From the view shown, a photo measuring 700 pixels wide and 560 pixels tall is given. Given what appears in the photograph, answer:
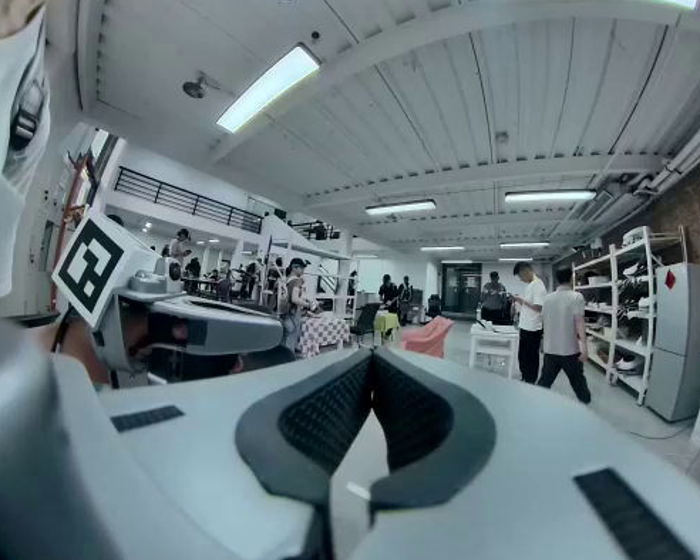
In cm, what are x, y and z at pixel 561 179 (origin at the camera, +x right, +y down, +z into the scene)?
(293.6, -129.7, 193.5)

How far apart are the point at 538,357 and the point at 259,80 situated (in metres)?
3.898

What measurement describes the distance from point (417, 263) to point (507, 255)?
2.520 m

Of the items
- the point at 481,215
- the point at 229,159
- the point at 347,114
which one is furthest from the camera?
the point at 481,215

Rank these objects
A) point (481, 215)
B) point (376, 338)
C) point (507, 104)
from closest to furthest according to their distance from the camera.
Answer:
point (507, 104) < point (481, 215) < point (376, 338)

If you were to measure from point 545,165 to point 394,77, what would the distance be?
2044mm

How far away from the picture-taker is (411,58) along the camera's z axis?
1.015 m

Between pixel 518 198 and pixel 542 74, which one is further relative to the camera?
pixel 518 198

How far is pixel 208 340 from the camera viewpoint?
0.153 metres

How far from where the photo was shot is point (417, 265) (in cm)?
549.9

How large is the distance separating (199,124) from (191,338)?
3.069 metres

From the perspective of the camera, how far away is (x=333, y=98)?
1551 millimetres

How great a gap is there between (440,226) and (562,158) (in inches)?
114.15

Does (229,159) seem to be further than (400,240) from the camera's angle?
No

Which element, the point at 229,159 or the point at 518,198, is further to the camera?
the point at 229,159

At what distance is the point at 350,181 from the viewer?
3206 mm

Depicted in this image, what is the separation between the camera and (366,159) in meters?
2.521

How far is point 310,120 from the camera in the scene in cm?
187.7

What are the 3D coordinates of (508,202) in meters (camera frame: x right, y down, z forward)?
(2.828, -1.314, 3.046)

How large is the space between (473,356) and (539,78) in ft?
9.839

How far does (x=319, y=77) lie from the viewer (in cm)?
116.4

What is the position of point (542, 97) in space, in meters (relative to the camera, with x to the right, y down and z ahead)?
(1.582, -1.468, 0.948)

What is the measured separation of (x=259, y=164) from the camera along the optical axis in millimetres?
2896
